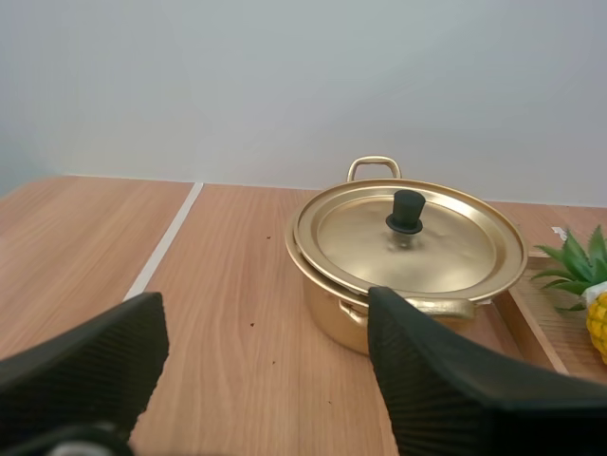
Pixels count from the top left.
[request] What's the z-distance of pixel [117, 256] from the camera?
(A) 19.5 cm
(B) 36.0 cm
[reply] B
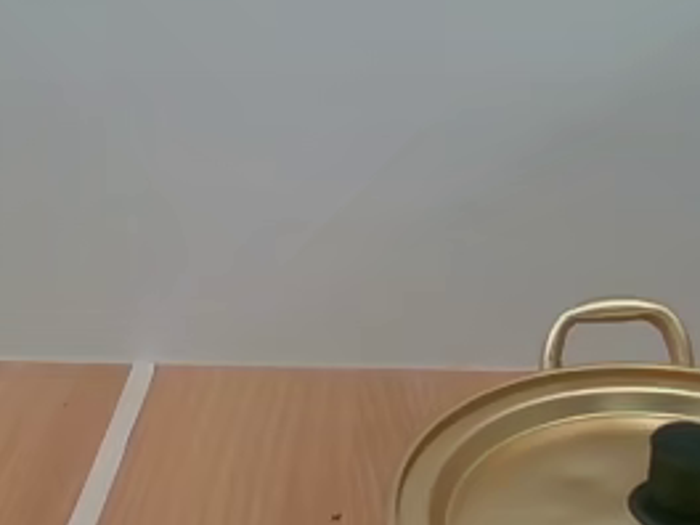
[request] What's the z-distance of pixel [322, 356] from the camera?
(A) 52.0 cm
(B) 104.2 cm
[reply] A
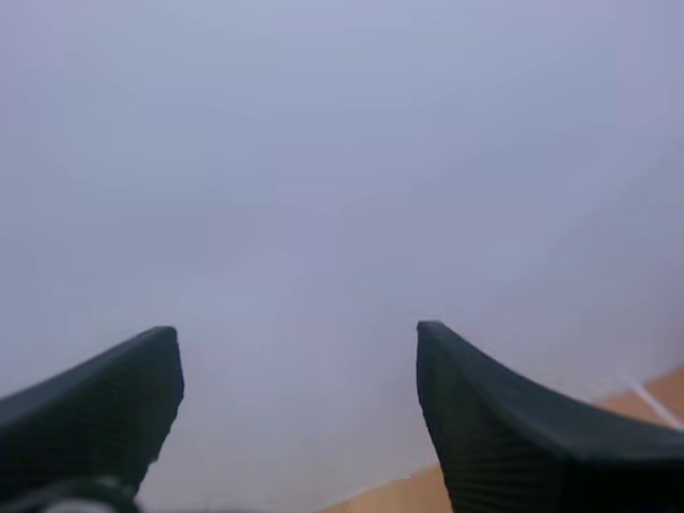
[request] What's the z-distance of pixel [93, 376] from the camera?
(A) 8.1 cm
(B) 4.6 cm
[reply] A
